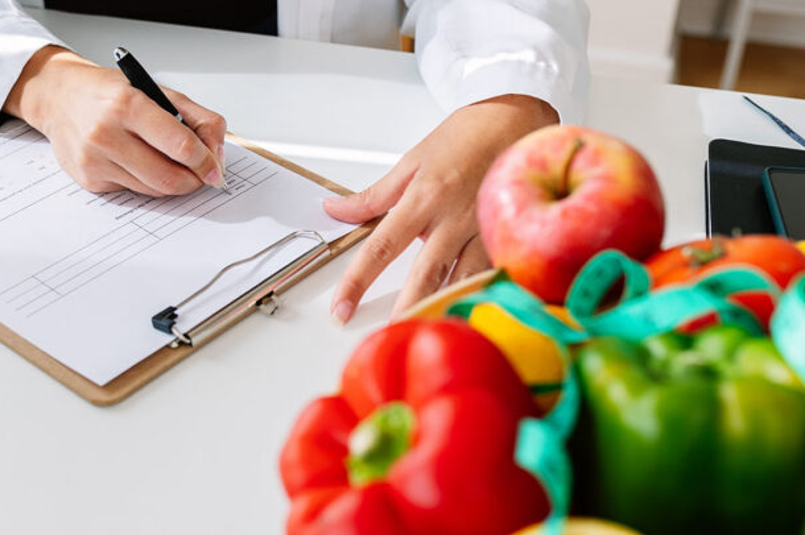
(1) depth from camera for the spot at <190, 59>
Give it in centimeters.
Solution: By my estimate, the spot at <190, 59> is 106.8 centimetres from the camera.
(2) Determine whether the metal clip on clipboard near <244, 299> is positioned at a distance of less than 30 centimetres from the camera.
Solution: No.
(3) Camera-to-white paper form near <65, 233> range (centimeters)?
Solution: The range from the camera to the white paper form near <65, 233> is 85.0 centimetres.
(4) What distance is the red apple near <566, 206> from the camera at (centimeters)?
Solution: In camera coordinates, the red apple near <566, 206> has a depth of 53.4 centimetres.
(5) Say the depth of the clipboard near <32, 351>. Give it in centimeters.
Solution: The camera depth at the clipboard near <32, 351> is 75.3 centimetres.
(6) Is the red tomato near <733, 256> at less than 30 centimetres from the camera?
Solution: No.
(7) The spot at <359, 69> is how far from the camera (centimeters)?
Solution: The camera depth at the spot at <359, 69> is 104.9 centimetres.
